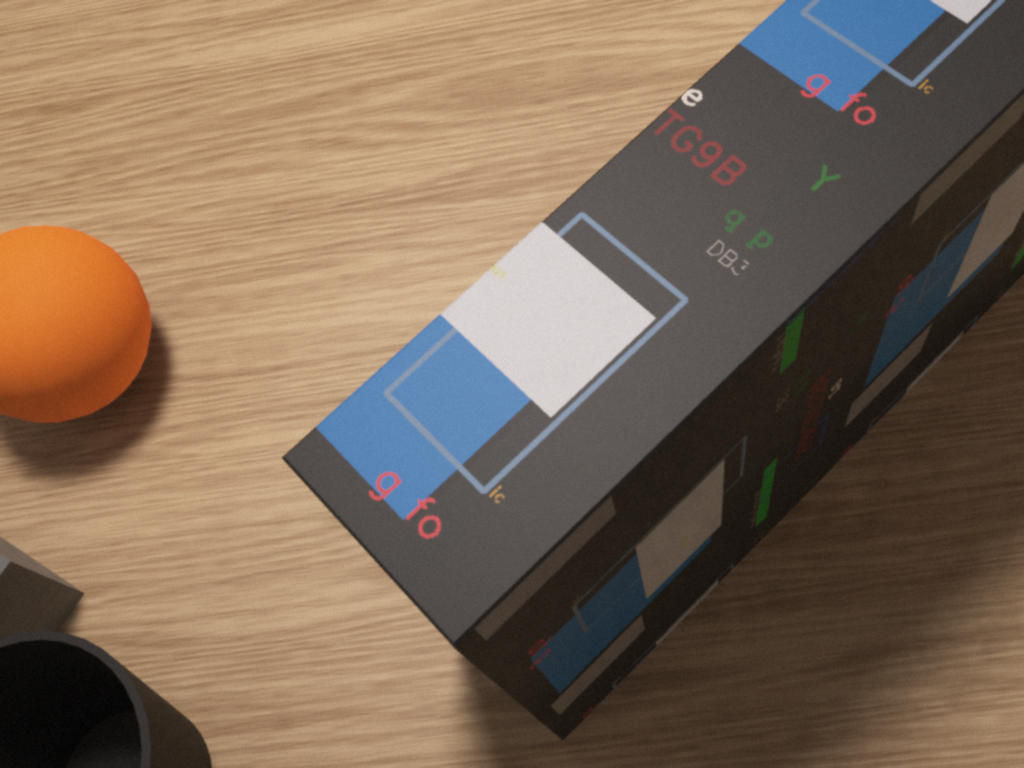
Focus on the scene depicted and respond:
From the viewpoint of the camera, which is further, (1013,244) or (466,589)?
(1013,244)

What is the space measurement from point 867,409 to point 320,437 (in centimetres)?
22.8

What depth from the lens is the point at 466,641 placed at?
239 millimetres

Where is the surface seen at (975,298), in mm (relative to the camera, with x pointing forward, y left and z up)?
(415, -170, 31)

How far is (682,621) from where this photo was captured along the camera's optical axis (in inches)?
16.93

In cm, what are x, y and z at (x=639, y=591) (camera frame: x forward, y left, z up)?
(33.5, -3.8, -6.1)

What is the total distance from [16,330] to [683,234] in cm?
29.2

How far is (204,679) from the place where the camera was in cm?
45.0

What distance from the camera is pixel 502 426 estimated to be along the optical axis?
252 mm

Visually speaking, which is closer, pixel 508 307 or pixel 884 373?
pixel 508 307

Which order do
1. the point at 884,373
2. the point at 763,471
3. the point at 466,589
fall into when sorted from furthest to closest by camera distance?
the point at 884,373 > the point at 763,471 > the point at 466,589

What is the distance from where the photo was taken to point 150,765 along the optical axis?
0.358m

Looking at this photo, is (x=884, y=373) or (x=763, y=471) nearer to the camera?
(x=763, y=471)

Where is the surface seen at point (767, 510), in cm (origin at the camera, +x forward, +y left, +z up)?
(40.1, -9.0, -4.5)

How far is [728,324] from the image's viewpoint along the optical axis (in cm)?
25.3

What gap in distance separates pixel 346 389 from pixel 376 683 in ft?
0.413

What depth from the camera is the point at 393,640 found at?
444 millimetres

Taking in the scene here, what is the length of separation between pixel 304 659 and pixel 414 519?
0.223 meters

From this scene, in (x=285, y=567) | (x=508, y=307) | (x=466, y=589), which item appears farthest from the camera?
(x=285, y=567)

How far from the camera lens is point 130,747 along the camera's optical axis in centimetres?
44.0

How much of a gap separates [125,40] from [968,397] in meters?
0.444

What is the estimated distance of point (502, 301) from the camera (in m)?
0.264

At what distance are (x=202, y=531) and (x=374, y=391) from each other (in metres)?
0.243
